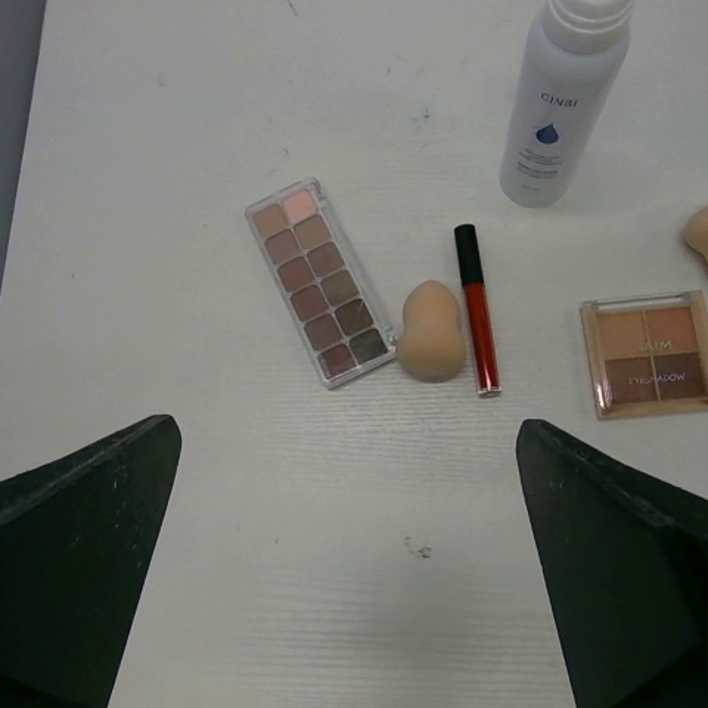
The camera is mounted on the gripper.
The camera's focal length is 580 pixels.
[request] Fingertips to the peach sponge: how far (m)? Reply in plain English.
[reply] Distance is 0.17 m.
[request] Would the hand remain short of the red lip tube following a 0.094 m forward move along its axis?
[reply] yes
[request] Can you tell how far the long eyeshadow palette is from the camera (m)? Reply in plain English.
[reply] Maybe 0.36 m.
